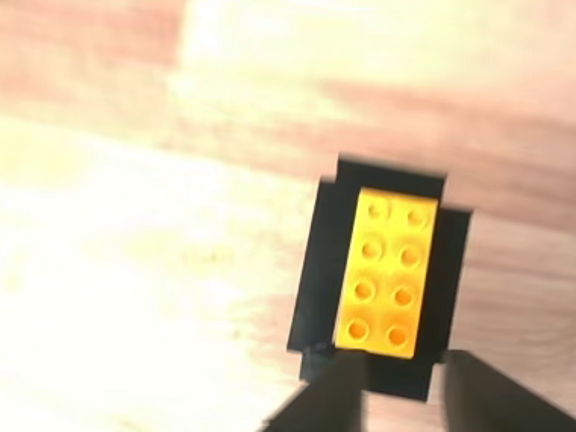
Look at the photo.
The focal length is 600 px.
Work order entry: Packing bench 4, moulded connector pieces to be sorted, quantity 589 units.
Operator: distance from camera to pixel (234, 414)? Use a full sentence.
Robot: Looking through the camera, pixel (234, 414) is about 266 millimeters away.
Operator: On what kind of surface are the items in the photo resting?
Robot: A light wooden surface
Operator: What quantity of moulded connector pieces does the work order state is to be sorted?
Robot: 589 units
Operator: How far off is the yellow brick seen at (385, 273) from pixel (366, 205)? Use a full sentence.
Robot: The vector from pixel (366, 205) to the yellow brick seen at (385, 273) has a length of 30 millimeters.
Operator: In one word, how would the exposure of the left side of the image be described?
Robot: Overexposed
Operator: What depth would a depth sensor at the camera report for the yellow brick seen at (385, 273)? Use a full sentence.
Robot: The scene depth at the yellow brick seen at (385, 273) is 245 millimeters.
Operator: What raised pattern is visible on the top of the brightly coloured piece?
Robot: It has two rows of four round studs.
